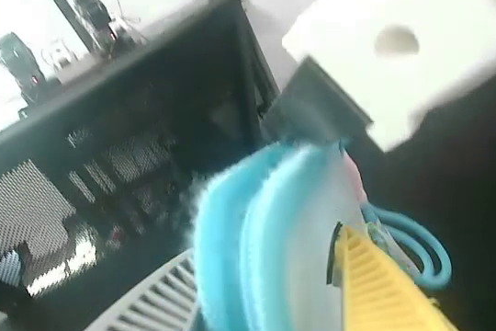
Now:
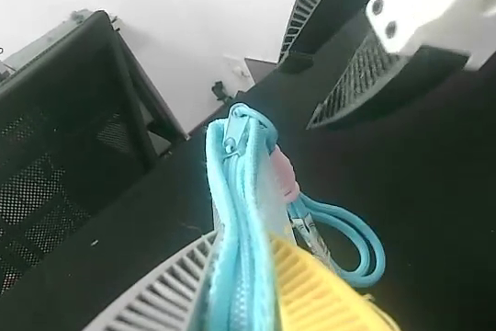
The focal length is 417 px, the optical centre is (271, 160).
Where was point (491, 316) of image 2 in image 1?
out of view
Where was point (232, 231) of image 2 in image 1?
moved
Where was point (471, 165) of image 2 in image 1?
out of view
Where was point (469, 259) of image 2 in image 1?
out of view
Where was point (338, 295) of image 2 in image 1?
on the gripper
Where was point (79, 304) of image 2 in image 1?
out of view
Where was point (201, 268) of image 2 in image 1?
on the gripper
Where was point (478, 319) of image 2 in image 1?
out of view
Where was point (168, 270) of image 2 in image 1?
on the gripper
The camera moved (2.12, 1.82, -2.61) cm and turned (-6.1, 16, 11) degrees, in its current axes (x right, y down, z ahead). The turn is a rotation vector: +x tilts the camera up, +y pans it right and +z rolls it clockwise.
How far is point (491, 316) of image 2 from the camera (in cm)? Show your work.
In image 1: out of view, so can't triangulate
Depth by eye: about 26.3 cm
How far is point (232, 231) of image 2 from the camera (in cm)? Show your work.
In image 1: it moved, so can't triangulate
Depth by eye: about 11.7 cm
